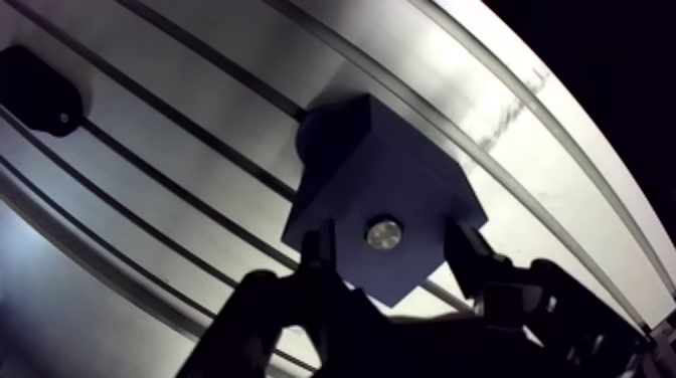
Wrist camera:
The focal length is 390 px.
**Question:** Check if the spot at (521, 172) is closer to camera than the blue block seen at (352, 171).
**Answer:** Nope.

